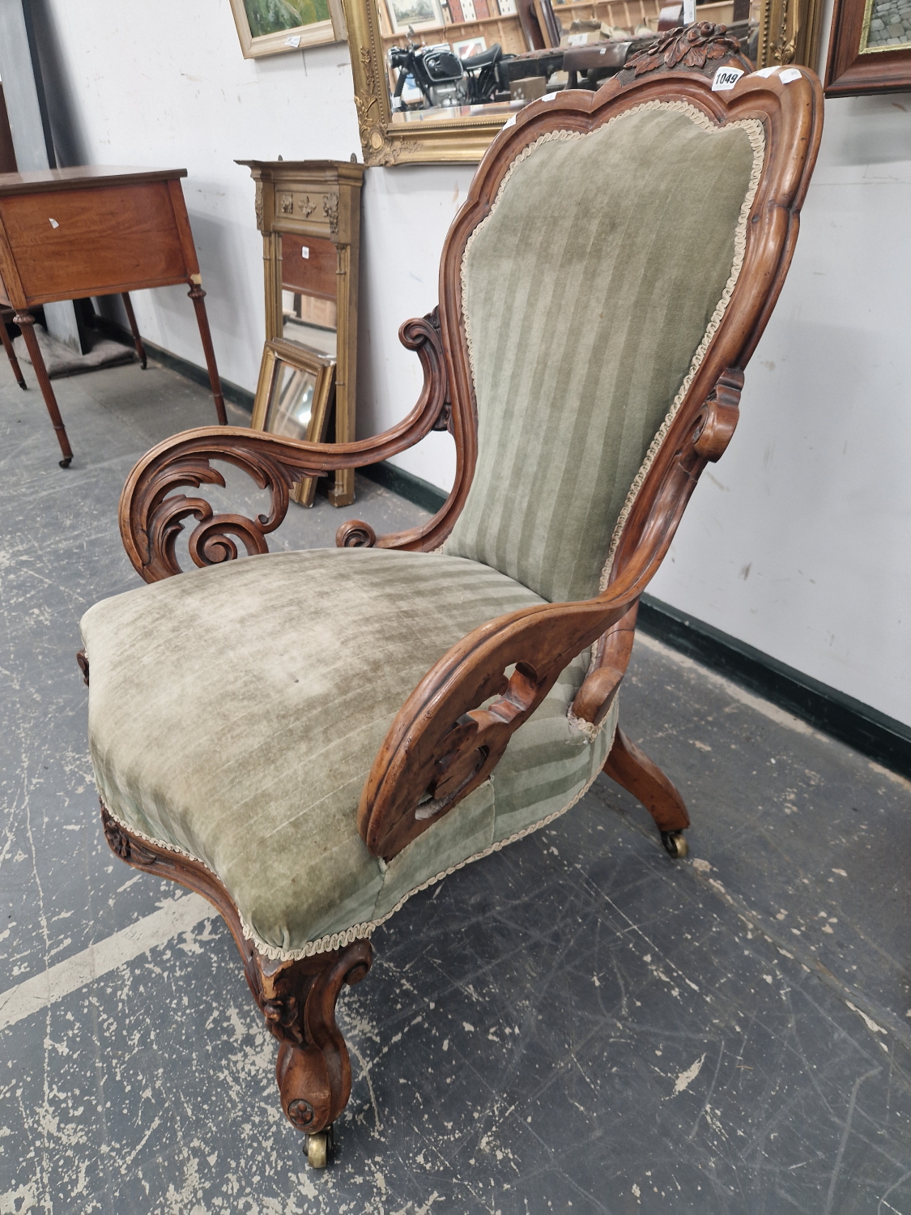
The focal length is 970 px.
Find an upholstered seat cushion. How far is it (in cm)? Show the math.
Location: (304, 728)
Edge pixels: (89, 706), (602, 760)
Apparent span = sqrt((602 - 89)^2 + (760 - 706)^2) = 516 px
Actual span ≈ 61.0 cm
Distance = focal length * actual span / apparent span = 970 * 61.0 / 516 = 114.7 cm
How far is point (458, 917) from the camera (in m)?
1.486
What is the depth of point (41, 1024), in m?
1.367
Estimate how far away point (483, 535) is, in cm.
148.1
